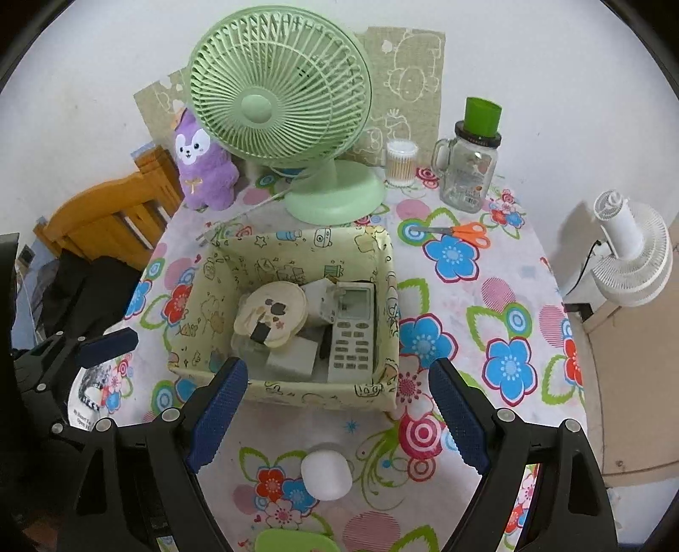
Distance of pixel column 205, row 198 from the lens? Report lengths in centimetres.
43.1
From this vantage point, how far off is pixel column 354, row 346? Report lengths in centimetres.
26.0
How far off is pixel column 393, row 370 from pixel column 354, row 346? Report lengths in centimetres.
8.9
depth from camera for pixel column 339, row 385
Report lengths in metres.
0.173
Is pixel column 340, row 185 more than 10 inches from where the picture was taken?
Yes
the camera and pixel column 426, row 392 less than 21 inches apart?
Yes
